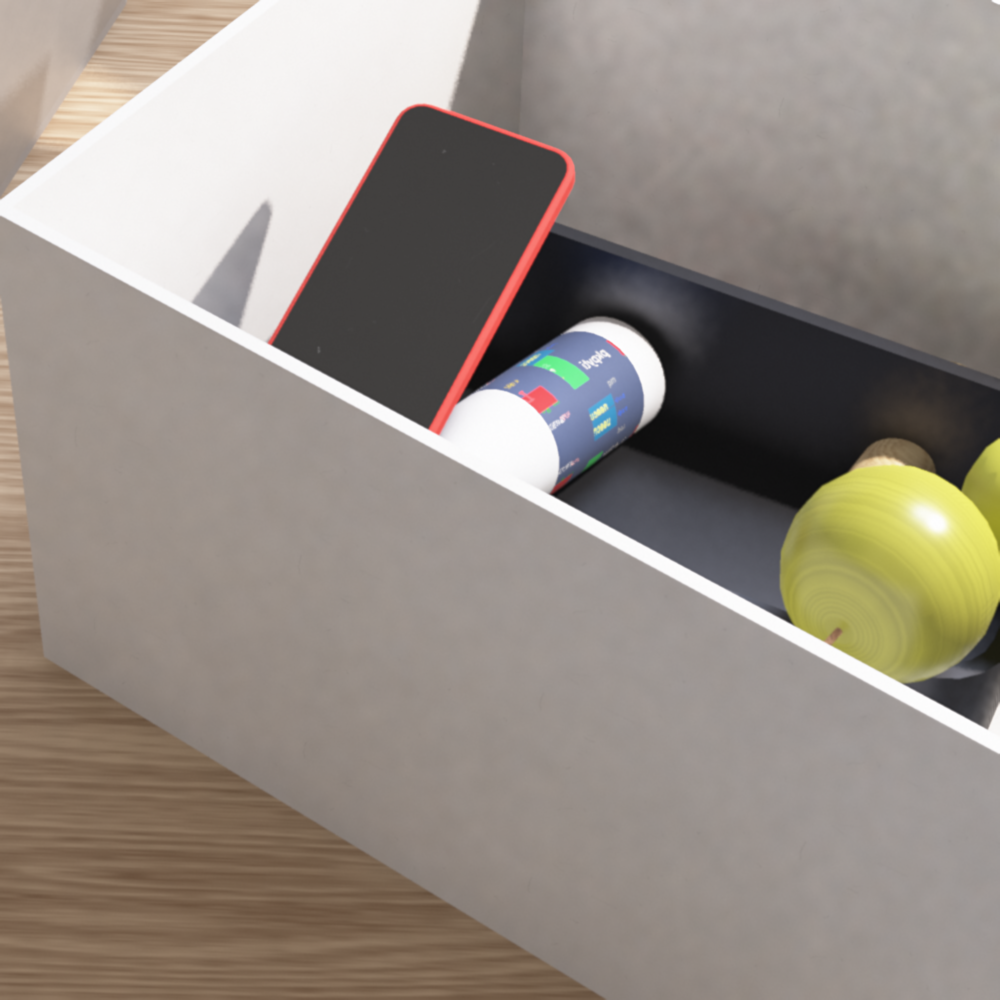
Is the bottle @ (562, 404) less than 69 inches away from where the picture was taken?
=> yes
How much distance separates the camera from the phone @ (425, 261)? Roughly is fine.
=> 41 inches
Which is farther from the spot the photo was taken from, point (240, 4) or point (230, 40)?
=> point (240, 4)
